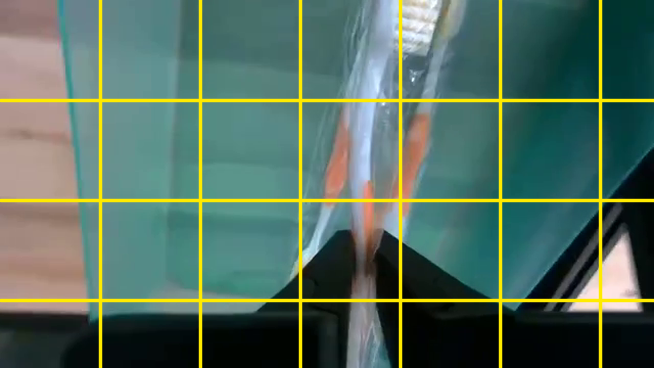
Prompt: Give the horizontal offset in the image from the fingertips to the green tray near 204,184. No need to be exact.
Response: left 8 centimeters

